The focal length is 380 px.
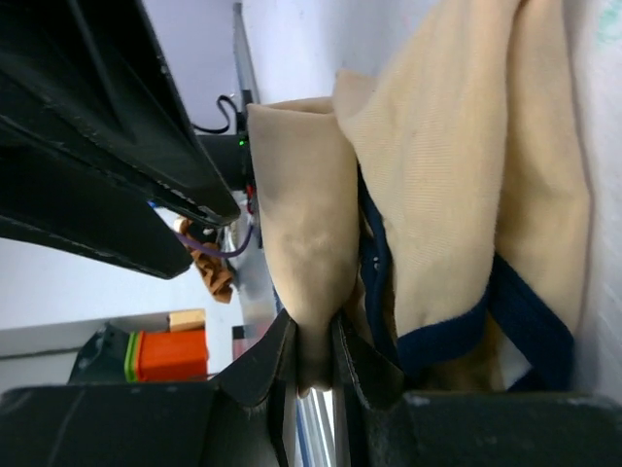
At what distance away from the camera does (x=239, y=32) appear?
551 millimetres

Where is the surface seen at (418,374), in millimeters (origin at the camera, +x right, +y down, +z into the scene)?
(22, 29, 83)

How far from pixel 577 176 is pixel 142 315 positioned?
7.277ft

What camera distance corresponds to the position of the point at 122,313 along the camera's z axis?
1978mm

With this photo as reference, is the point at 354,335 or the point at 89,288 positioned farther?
the point at 89,288

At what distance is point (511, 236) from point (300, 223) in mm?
67

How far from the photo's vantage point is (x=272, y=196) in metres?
0.123

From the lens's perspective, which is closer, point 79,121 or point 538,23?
point 538,23

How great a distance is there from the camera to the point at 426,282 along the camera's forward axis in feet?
0.240

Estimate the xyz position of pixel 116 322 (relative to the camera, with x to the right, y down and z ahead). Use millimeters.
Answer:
(-1069, 436, 2000)

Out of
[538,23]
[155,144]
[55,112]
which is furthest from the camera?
[155,144]

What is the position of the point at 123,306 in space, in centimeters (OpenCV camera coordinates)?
(-102.1, 35.2, 198.9)

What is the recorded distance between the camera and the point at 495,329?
78mm

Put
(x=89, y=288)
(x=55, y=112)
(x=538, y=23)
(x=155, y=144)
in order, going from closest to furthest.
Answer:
(x=538, y=23)
(x=55, y=112)
(x=155, y=144)
(x=89, y=288)

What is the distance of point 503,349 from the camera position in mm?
78

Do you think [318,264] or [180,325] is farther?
[180,325]

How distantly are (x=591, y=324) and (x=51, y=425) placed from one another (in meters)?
0.072

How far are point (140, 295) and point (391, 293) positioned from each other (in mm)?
2165

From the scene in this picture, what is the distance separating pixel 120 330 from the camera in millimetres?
1983

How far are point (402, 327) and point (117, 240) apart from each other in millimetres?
92

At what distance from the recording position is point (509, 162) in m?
0.068

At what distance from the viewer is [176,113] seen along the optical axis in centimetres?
11.9

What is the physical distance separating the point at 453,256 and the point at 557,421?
37 mm
